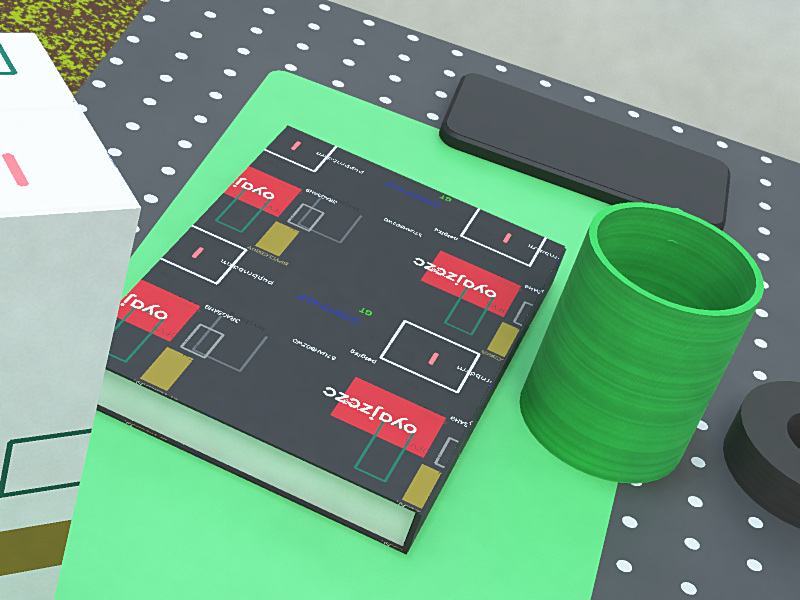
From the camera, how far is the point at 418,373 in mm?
635

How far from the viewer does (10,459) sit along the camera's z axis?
38.1cm

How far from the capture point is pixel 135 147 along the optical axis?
74.0 centimetres

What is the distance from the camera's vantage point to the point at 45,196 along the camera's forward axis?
0.344 meters

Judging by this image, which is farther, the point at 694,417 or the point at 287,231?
the point at 287,231

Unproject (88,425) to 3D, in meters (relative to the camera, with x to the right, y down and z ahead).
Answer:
(-0.070, 0.028, 0.386)

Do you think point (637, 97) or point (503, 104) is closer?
point (503, 104)

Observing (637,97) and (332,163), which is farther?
(637,97)

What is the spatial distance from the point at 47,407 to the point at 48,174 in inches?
2.20

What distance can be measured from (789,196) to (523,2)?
0.220 meters

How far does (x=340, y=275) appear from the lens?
2.201ft

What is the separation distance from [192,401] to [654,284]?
0.640 ft

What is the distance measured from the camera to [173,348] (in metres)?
0.608

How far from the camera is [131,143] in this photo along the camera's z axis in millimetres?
742

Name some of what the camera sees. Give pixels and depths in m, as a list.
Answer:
- phone (582, 150): 0.829 m
- book (329, 334): 0.639 m

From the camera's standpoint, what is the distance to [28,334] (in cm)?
35.9

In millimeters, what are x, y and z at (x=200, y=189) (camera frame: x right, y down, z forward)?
(-85, -47, 728)

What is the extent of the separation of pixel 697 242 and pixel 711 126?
382 mm
